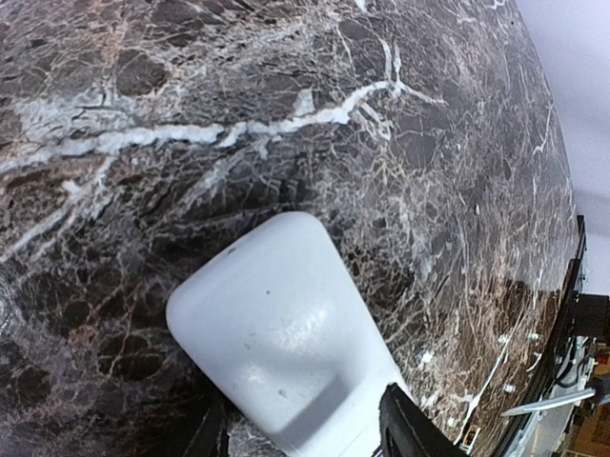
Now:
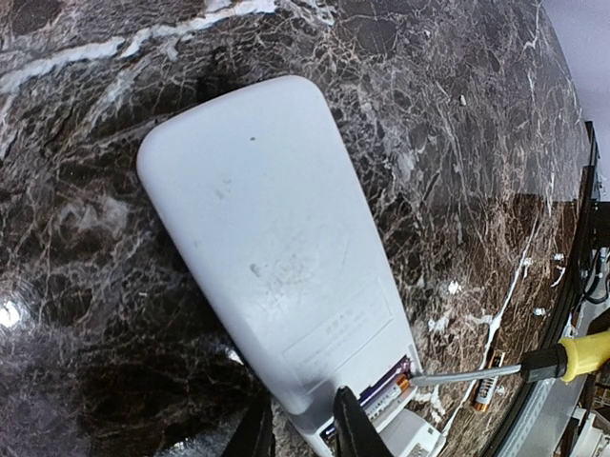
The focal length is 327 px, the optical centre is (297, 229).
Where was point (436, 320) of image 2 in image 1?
[427, 397]
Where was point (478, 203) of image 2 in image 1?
[476, 299]
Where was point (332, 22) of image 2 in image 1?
[389, 137]
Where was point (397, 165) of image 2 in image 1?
[419, 268]
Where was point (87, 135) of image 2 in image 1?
[181, 216]
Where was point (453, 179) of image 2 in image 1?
[459, 280]
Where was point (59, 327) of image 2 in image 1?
[128, 381]
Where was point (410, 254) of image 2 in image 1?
[416, 342]
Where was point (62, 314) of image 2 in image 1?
[134, 370]
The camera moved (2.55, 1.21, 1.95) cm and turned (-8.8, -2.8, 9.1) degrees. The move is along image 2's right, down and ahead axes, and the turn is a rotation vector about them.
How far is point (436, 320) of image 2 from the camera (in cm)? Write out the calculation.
In image 1: (427, 397)
Lens distortion: too large to triangulate
Estimated depth ≈ 14.5 cm
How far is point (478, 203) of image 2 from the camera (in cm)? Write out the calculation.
In image 1: (476, 299)
Lens distortion: too large to triangulate
Estimated depth ≈ 16.1 cm
